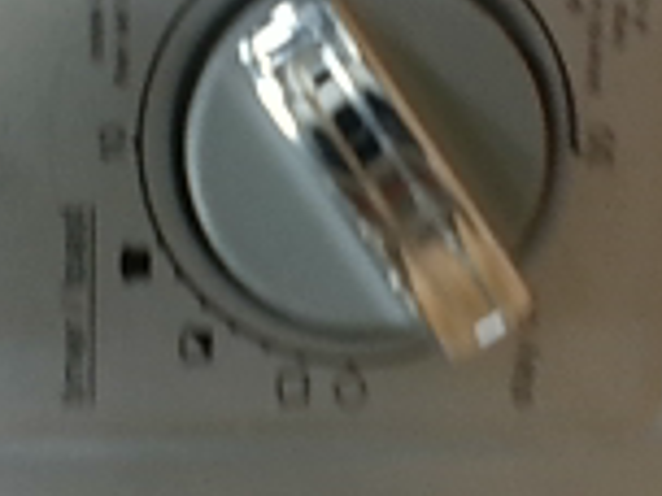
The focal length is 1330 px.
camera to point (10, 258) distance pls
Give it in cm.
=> 13.1 centimetres
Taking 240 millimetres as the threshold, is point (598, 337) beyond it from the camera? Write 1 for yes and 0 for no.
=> 0
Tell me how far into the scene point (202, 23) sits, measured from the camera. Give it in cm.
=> 12.9 centimetres
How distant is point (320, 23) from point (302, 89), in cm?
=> 0.6 centimetres
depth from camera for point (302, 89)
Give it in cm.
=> 11.2 centimetres
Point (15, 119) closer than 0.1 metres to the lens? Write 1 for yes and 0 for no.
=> 0
